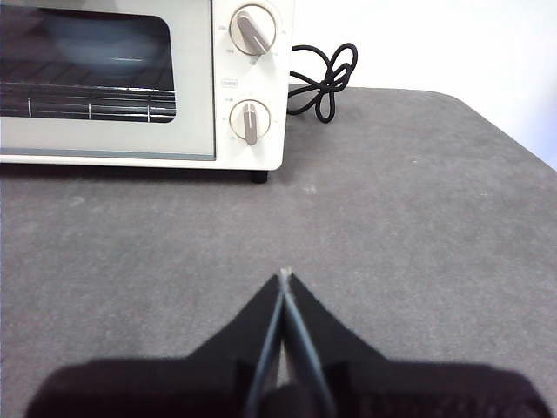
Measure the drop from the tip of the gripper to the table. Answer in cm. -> 11.7 cm
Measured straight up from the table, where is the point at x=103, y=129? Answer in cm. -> 5.9 cm
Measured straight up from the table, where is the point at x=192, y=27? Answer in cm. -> 15.0 cm
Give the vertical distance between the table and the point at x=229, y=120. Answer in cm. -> 7.5 cm
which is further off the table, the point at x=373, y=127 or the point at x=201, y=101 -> the point at x=201, y=101
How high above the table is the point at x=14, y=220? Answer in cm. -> 0.0 cm
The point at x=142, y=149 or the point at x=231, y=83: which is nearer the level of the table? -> the point at x=142, y=149
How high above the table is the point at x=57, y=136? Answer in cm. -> 5.0 cm
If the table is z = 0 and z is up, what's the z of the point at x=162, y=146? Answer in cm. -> 4.5 cm
